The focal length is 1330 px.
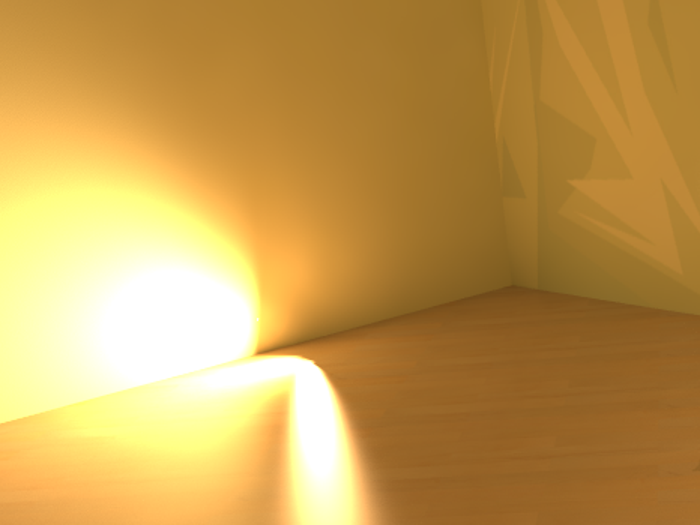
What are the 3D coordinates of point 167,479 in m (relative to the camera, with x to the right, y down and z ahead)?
(-0.36, 0.43, 2.69)

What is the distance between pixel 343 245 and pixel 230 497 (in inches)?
51.6

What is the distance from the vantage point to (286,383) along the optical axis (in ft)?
10.8

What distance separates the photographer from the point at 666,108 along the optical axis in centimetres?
335

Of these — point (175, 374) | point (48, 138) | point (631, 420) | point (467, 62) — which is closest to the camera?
point (631, 420)

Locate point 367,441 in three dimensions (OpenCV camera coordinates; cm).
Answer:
(4, 37, 275)

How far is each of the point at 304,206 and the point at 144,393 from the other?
0.68 m

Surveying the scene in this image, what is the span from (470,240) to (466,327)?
1.44 ft

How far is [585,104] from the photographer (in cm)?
361

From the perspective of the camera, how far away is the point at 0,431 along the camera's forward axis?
126 inches

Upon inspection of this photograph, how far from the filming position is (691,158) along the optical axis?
330 centimetres

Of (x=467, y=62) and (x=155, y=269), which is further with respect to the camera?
(x=467, y=62)

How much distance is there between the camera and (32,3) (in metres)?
3.23

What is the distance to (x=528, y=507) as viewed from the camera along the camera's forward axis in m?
2.27

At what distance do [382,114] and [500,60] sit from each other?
41 cm

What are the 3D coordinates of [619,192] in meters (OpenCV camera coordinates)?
(0.73, -0.19, 3.56)

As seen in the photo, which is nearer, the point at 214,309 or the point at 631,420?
the point at 631,420

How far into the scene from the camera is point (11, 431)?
10.5 feet

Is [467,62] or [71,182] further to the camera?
[467,62]

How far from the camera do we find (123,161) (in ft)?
11.1

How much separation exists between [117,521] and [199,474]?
0.24 m

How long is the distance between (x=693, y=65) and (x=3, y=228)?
5.61 feet

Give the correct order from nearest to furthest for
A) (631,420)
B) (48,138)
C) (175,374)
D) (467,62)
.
(631,420)
(48,138)
(175,374)
(467,62)
